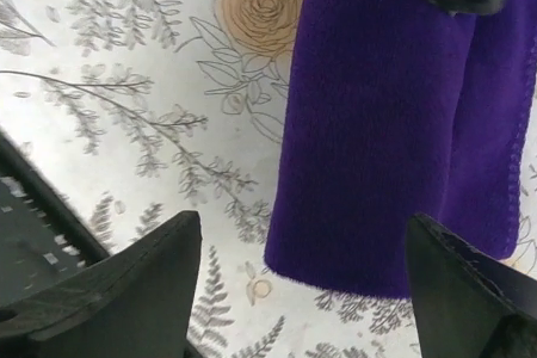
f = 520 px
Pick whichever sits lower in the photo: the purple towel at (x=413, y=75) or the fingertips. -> In the photo, the fingertips appear lower than the purple towel at (x=413, y=75).
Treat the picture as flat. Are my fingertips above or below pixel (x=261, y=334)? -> In the picture, the fingertips are above pixel (x=261, y=334).
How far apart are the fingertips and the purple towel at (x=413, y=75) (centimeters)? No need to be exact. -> Close to 6 centimetres.
